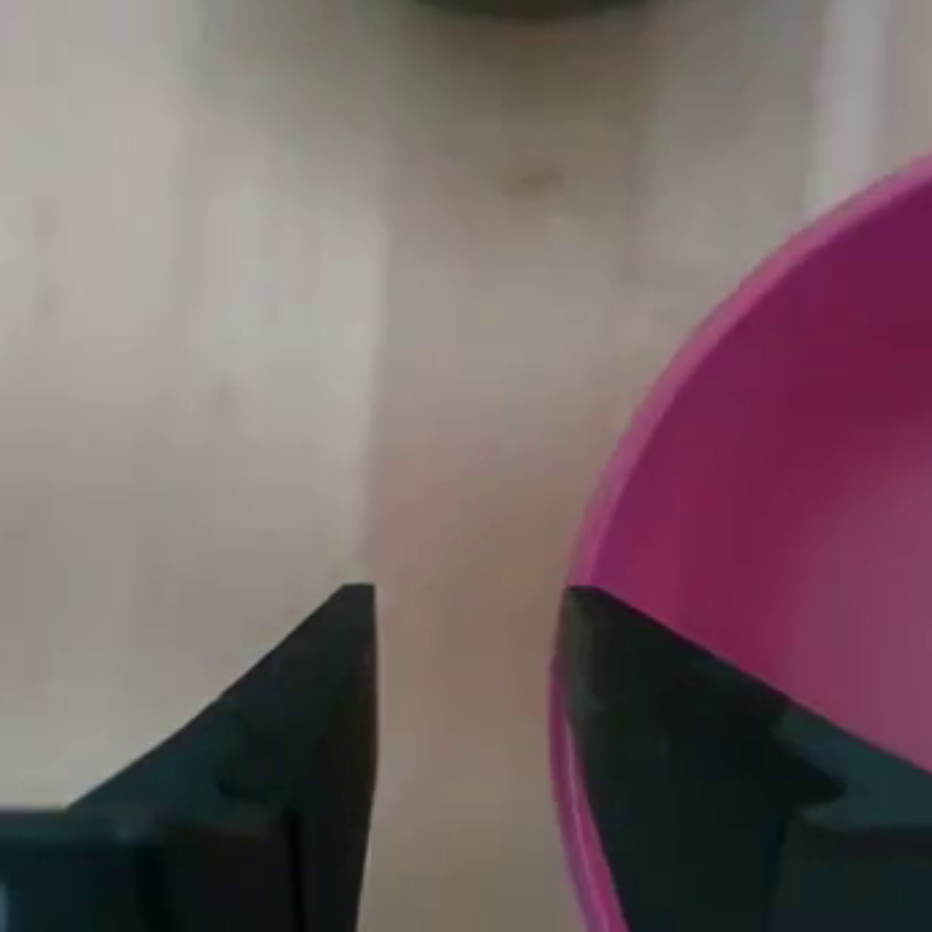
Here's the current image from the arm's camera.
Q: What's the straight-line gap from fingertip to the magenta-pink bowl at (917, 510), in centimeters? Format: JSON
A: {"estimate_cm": 8.8}
